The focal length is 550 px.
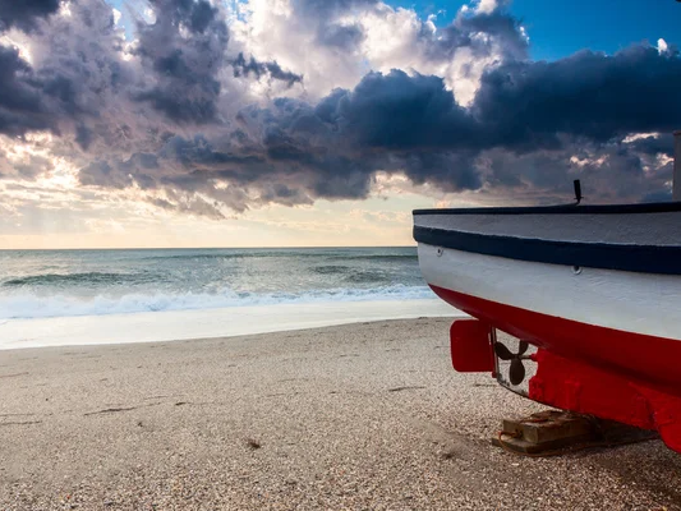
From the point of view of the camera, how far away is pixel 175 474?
3.30 metres

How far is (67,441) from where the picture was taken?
4.04 meters

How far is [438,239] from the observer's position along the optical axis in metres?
3.47

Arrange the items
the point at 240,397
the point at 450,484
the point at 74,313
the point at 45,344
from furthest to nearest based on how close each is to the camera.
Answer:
1. the point at 74,313
2. the point at 45,344
3. the point at 240,397
4. the point at 450,484

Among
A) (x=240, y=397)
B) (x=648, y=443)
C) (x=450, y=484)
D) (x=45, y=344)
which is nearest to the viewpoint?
(x=450, y=484)

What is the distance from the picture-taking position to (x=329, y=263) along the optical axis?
5477 cm

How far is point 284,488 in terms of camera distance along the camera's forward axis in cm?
309

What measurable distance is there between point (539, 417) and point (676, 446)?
57.9 inches

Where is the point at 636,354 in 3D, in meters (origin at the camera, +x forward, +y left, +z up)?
(2.40, -1.28, -0.43)

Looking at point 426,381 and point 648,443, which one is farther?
point 426,381

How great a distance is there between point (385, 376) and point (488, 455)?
8.48 feet

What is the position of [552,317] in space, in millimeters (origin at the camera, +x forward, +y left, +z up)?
(2723, -1043, -306)

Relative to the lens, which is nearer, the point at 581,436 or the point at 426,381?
the point at 581,436

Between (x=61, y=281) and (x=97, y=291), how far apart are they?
308 inches

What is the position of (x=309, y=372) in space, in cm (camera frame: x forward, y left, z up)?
(643, 36, -138)

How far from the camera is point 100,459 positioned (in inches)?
142

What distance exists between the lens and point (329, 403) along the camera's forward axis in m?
4.94

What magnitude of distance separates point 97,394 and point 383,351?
12.7 ft

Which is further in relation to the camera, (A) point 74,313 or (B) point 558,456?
(A) point 74,313

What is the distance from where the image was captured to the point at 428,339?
29.7ft

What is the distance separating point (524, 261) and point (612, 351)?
0.58m

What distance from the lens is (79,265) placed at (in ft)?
180

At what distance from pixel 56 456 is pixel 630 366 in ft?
11.7
